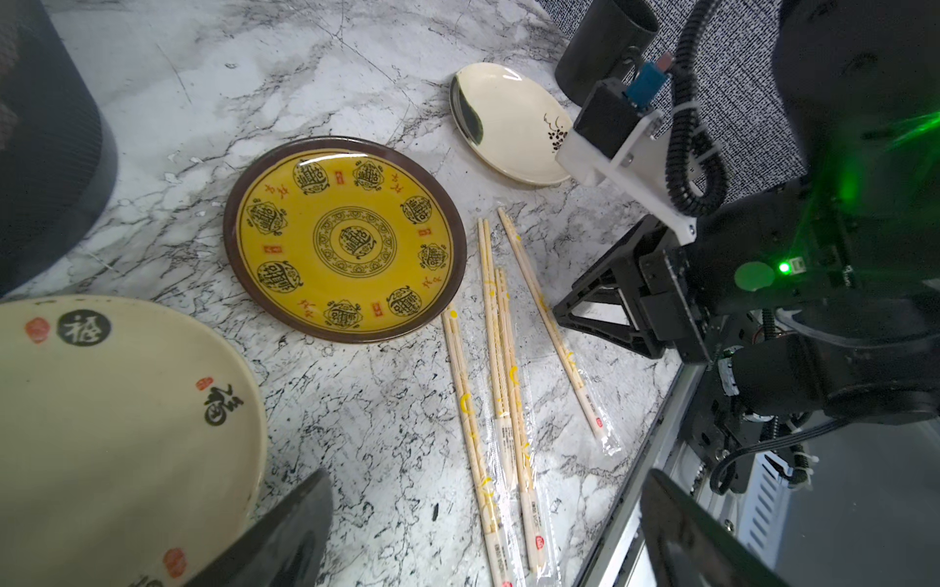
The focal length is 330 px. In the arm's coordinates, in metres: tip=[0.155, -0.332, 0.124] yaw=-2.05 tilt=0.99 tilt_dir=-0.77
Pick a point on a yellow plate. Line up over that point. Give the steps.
Yellow plate: at (347, 239)
Spot straight below the gripper: (401, 479)
Gap right in the picture ≈ -0.052 m
Gap up in the picture ≈ 0.137 m
Picture right, in the arm's axes = (cos(yaw), sin(yaw)) = (cos(-2.05), sin(-2.05)) = (-0.461, -0.887)
Picture up, in the arm's axes = (-sin(yaw), cos(yaw)) = (0.887, -0.461)
Move = gap right × picture right + gap up × picture up = -0.052 × (-0.461, -0.887) + 0.137 × (0.887, -0.461) = (0.145, -0.017) m
Goal = tip + move = (0.155, -0.332) + (0.145, -0.017) = (0.300, -0.349) m
Distance to move = √(0.145² + (-0.017)²) = 0.146 m
Lined up before moving (within 0.02 m)? 0.146 ≥ 0.02, so no
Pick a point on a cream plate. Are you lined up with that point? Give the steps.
Cream plate: at (514, 123)
Spot straight below the gripper: (401, 479)
Gap right in the picture ≈ 0.084 m
Gap up in the picture ≈ 0.312 m
Picture right, in the arm's axes = (cos(yaw), sin(yaw)) = (cos(-2.05), sin(-2.05)) = (-0.461, -0.887)
Picture up, in the arm's axes = (-sin(yaw), cos(yaw)) = (0.887, -0.461)
Move = gap right × picture right + gap up × picture up = 0.084 × (-0.461, -0.887) + 0.312 × (0.887, -0.461) = (0.238, -0.218) m
Goal = tip + move = (0.155, -0.332) + (0.238, -0.218) = (0.393, -0.550) m
Distance to move = √(0.238² + (-0.218)²) = 0.323 m
Lined up (within 0.02 m)? 0.323 ≥ 0.02, so no
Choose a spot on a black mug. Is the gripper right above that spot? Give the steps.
Black mug: at (615, 33)
Spot straight below the gripper: (401, 479)
Gap right in the picture ≈ 0.170 m
Gap up in the picture ≈ 0.400 m
Picture right, in the arm's axes = (cos(yaw), sin(yaw)) = (cos(-2.05), sin(-2.05)) = (-0.461, -0.887)
Picture up, in the arm's axes = (-sin(yaw), cos(yaw)) = (0.887, -0.461)
Move = gap right × picture right + gap up × picture up = 0.170 × (-0.461, -0.887) + 0.400 × (0.887, -0.461) = (0.276, -0.335) m
Goal = tip + move = (0.155, -0.332) + (0.276, -0.335) = (0.431, -0.667) m
Distance to move = √(0.276² + (-0.335)²) = 0.434 m
Lined up (within 0.02 m)? 0.434 ≥ 0.02, so no
